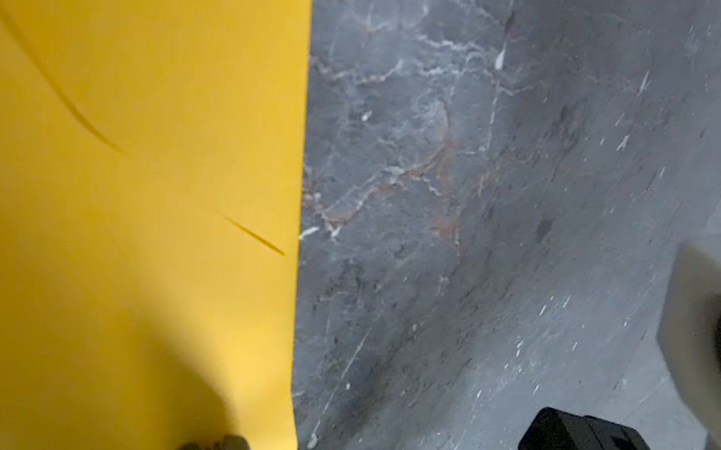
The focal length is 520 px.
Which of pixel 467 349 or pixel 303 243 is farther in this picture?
pixel 467 349

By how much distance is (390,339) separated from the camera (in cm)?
14.4

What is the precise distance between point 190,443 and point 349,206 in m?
0.049

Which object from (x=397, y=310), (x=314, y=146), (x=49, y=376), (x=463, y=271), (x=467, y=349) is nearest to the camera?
(x=49, y=376)

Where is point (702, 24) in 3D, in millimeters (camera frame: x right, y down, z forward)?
(138, -81, 262)

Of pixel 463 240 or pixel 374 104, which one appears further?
pixel 463 240

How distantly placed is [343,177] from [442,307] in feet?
0.253

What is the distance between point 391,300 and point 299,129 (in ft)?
0.211

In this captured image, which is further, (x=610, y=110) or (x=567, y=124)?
(x=610, y=110)

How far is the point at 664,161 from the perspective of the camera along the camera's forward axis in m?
0.334

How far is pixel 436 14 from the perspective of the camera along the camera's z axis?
0.098 m

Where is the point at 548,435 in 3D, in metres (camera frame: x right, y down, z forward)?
(0.048, 0.054, 0.170)

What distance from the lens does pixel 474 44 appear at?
0.114 m

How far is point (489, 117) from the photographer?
13.4cm

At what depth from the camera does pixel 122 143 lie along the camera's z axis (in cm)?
5.5

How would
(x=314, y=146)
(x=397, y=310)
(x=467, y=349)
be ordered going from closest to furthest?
1. (x=314, y=146)
2. (x=397, y=310)
3. (x=467, y=349)

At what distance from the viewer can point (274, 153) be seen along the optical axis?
77mm

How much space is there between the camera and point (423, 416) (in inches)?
7.59

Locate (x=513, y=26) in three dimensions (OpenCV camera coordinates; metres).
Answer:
(0.031, -0.041, 0.124)

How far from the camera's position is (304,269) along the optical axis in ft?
0.322

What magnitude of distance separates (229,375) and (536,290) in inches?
6.77

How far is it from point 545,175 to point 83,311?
0.156 meters

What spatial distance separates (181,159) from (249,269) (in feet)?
0.082
